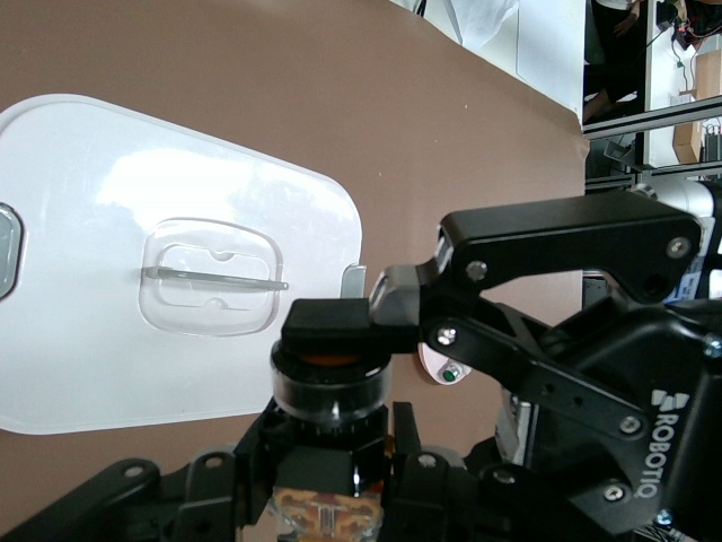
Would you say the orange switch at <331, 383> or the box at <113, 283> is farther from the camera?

Looks like the box.

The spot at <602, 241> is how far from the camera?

Approximately 11 cm.

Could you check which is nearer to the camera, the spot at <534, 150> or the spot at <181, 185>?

the spot at <181, 185>

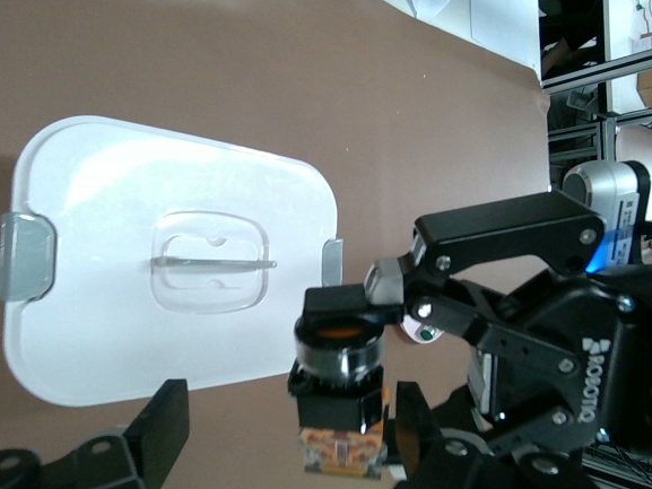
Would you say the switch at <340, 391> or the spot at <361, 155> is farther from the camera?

Looks like the spot at <361, 155>.

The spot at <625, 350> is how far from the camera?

Approximately 19 cm.

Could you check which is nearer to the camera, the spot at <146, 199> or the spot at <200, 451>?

the spot at <146, 199>

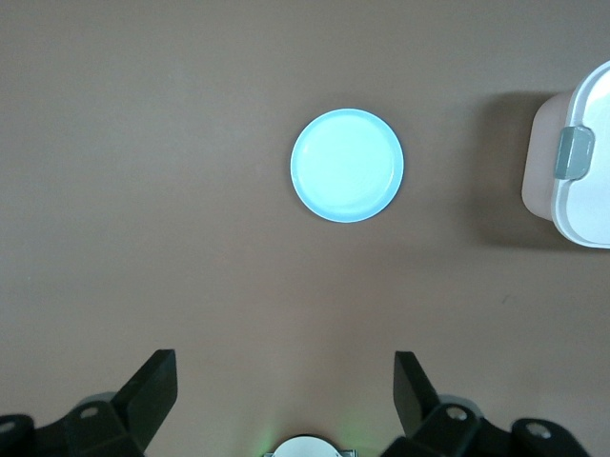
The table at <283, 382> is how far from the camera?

Approximately 71 cm.

